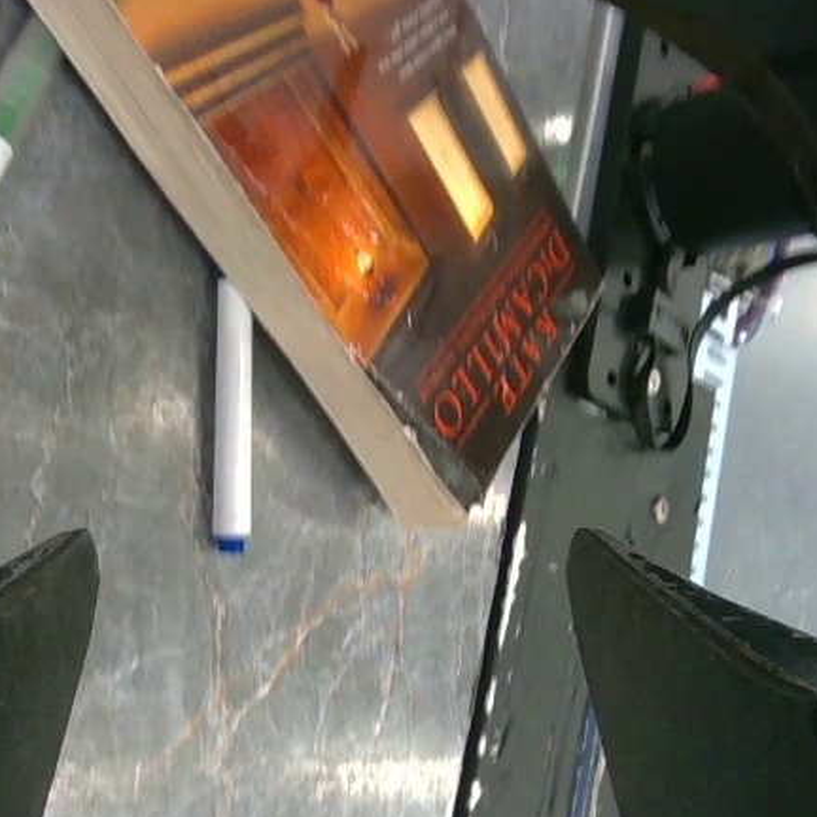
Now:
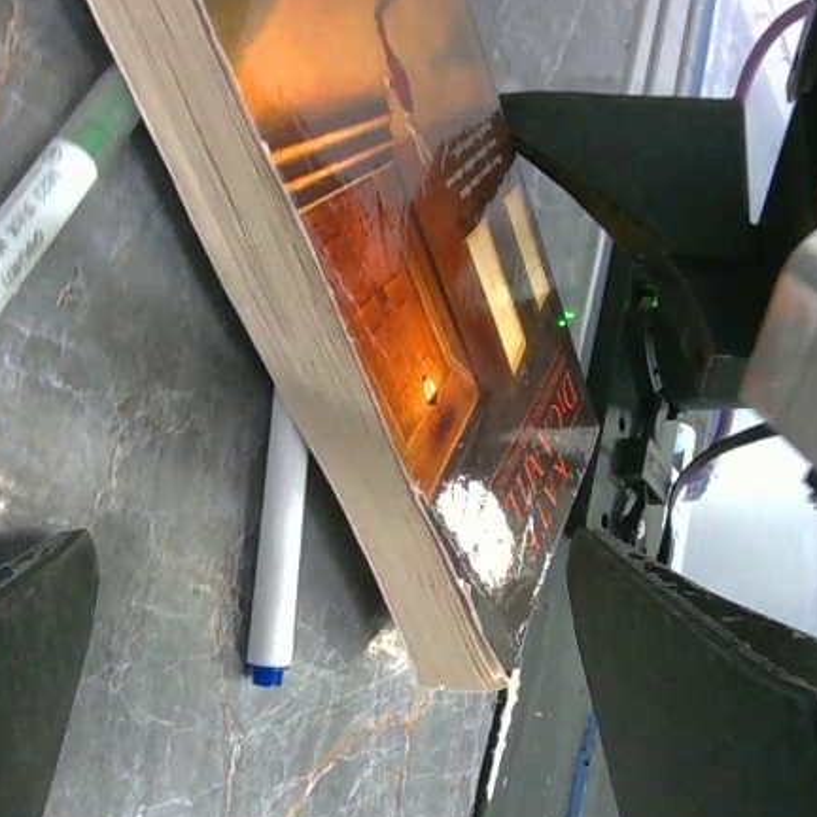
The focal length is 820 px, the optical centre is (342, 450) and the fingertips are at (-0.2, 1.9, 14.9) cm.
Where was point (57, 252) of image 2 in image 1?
out of view
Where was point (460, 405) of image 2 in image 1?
[404, 273]
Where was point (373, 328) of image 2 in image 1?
[292, 213]
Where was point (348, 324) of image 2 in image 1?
[263, 214]
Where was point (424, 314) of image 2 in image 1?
[354, 194]
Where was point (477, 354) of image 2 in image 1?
[424, 224]
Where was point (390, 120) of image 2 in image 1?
[303, 16]
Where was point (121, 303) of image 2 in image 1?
[53, 247]
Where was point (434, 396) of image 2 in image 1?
[370, 267]
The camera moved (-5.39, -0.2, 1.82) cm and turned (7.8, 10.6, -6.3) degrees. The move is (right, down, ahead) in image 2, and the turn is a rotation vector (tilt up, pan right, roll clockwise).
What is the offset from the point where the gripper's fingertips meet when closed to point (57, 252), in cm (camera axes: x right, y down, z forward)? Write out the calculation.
Match in image 1: out of view, so can't triangulate
Estimated depth ≈ 15.4 cm
Right of the camera = (x − centre x) × depth ÷ focal length = (57 − 342) × 15.4 ÷ 820 = -5.4 cm
Down from the camera = (y − centre y) × depth ÷ focal length = (252 − 450) × 15.4 ÷ 820 = -3.7 cm
From the fingertips = (right, down, depth) − fingertips = (-5.4, -3.7, 15.4) − (-0.2, 1.9, 14.9) = (-5.2, -5.6, 0.5) cm
Would closing now pinch that exact spot? no
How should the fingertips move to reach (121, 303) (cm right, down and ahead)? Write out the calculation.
Match in image 1: (53, 247)
Lens distortion: small
Without the rotation = (53, 247) rotated by (-7.8, -10.6, 6.3) degrees = (-100, 310)
Disparity in x = -100 − 121 = -221 px
Pixels from centre = -100 − 342 = -442 px
Depth = (focal length × move right − pixels from centre × move ahead) ÷ disparity = (820 × (-5.39) − (-442) × 1.82) ÷ (-221) = (-4419.8 − (-804.44)) ÷ (-221) = -3615.36 ÷ (-221) = 16.4 cm
Right of the camera = (x − centre x) × depth ÷ focal length = (121 − 342) × 16.4 ÷ 820 = -4.4 cm
Down from the camera = (y − centre y) × depth ÷ focal length = (303 − 450) × 16.4 ÷ 820 = -2.9 cm
From the fingertips = (right, down, depth) − fingertips = (-4.4, -2.9, 16.4) − (-0.2, 1.9, 14.9) = (-4.2, -4.8, 1.5) cm
Would closing now pinch that exact spot? no
